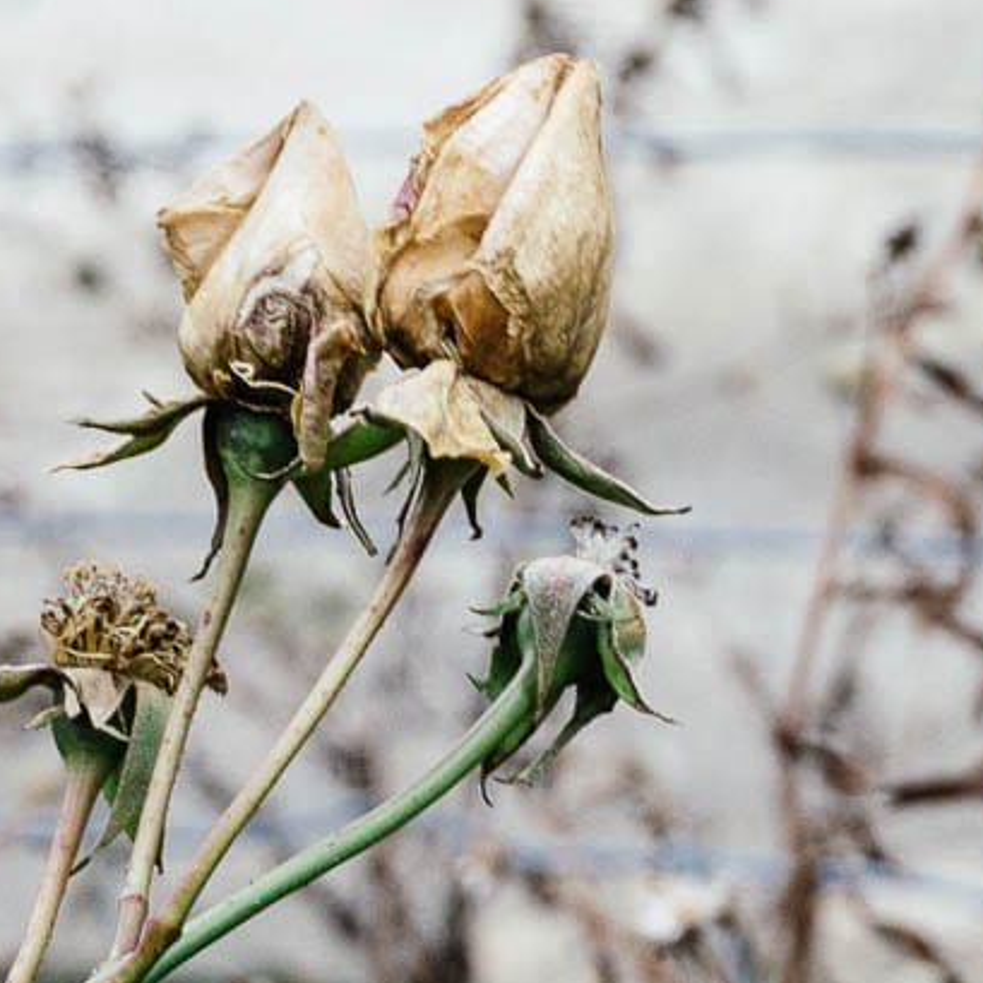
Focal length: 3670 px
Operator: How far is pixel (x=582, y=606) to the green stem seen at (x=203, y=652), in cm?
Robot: 4.5
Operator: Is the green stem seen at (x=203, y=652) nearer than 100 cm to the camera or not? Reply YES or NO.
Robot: YES.
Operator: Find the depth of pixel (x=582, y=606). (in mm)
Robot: 429
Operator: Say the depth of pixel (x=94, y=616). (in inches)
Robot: 17.3
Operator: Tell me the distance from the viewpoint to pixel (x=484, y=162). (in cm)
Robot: 43.0
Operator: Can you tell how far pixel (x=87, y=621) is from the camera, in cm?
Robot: 44.0
